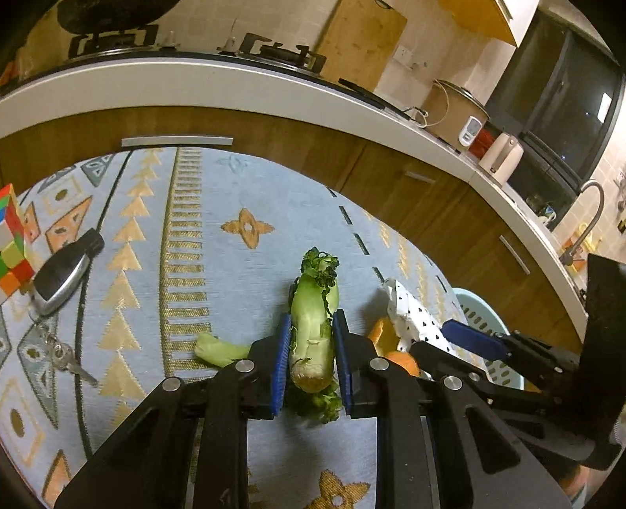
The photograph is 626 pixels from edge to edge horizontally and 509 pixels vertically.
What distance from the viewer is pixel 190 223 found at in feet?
0.559

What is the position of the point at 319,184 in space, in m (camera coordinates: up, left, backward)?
(0.080, -0.008, -0.272)

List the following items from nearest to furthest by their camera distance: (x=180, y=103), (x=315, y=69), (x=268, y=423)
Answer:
(x=268, y=423)
(x=180, y=103)
(x=315, y=69)

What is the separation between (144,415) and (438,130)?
0.982 meters

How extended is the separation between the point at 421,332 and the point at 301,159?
0.987 feet

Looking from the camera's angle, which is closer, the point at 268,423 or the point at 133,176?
the point at 268,423

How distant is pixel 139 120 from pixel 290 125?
197 millimetres

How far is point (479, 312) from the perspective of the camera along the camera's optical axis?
398 mm

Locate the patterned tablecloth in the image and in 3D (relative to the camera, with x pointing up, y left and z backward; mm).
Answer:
(219, 243), at (8, 69, -169)

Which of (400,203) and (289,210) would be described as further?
(400,203)

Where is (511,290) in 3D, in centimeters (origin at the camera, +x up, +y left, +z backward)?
(-10.0, -57.5, -52.1)

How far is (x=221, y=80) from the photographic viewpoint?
199 millimetres

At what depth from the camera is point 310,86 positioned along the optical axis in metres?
0.251

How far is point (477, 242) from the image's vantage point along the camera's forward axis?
24.24 inches

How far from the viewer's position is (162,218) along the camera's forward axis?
0.534 feet

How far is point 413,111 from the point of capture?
781mm

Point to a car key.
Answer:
(61, 279)

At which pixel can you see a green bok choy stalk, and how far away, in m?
(313, 326), 0.112 m

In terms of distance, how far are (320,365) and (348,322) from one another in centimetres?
7.0

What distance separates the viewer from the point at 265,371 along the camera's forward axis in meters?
0.077
